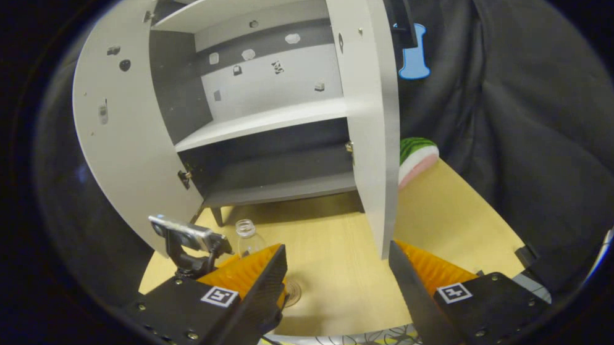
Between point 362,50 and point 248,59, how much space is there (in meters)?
0.572

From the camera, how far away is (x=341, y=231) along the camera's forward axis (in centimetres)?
50.1

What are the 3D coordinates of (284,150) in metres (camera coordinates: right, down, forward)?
(-0.090, -0.095, 0.771)

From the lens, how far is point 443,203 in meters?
0.469

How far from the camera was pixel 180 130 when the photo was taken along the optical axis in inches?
20.03

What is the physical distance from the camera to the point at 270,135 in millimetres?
737

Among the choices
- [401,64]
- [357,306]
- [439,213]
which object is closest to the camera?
[357,306]

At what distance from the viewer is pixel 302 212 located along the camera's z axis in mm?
604

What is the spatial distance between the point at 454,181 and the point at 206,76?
982mm

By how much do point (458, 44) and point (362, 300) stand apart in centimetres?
105.4

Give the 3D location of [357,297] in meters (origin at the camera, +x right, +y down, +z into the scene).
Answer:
(0.093, 0.299, 0.326)

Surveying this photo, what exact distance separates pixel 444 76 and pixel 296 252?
0.910 m

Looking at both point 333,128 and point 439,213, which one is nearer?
point 439,213

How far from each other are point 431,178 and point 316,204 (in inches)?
15.79

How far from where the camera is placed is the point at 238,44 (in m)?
0.531

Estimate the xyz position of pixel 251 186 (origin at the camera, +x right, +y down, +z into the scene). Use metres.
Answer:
(-0.182, 0.050, 0.622)

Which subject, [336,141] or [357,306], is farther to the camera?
[336,141]

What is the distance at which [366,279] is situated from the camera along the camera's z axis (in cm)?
35.9

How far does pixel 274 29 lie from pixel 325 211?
71.1 centimetres

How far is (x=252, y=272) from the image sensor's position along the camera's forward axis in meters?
0.108

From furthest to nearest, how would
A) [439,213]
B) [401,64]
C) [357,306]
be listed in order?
[401,64], [439,213], [357,306]

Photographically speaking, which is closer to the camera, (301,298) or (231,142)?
(301,298)

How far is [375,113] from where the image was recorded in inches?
7.15
